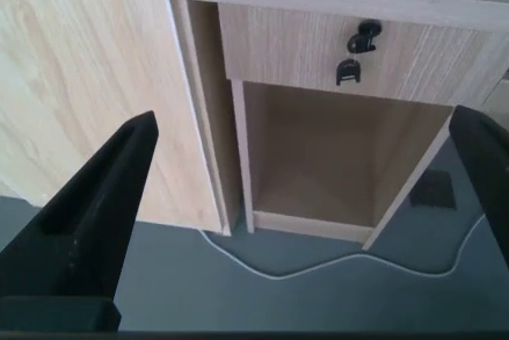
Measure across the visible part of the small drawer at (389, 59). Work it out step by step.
True size ≈ 29.8 cm
Edges: (222, 41), (503, 72)
Apparent size = √((503 − 222)² + (72 − 41)²) = 283 px
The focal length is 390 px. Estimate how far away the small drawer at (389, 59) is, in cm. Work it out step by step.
Distance from the camera = focal length × true size / apparent size = 390 × 29.8 / 283 = 41.1 cm
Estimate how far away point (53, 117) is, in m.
0.568
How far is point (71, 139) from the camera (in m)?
0.618
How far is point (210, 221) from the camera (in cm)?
82.2
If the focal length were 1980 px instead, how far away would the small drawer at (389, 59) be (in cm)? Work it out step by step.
Distance from the camera = focal length × true size / apparent size = 1980 × 29.8 / 283 = 208.5 cm
